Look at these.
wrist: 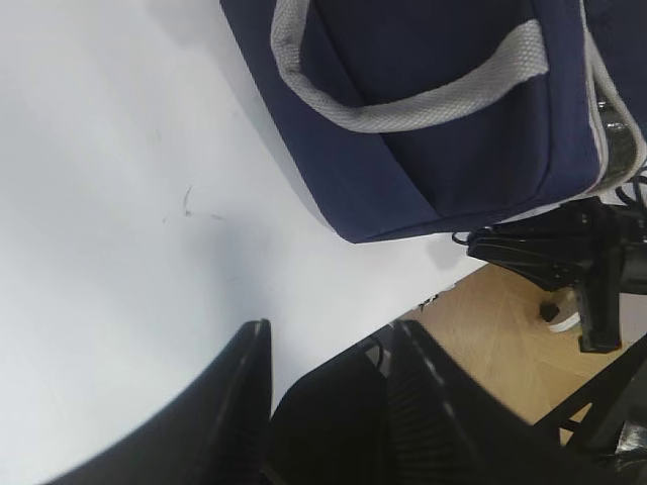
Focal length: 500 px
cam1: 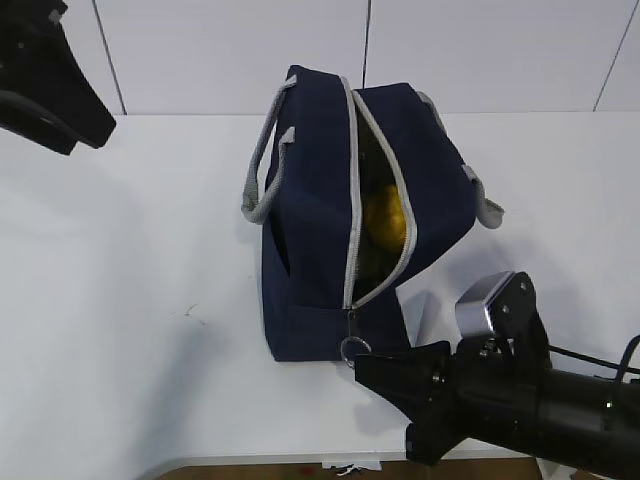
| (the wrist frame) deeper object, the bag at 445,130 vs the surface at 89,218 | The surface at 89,218. |
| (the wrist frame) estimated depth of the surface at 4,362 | 0.308 m. |
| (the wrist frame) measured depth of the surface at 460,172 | 0.251 m. |
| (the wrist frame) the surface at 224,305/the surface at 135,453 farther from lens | The surface at 224,305. |
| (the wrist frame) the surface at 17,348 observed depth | 0.311 m. |
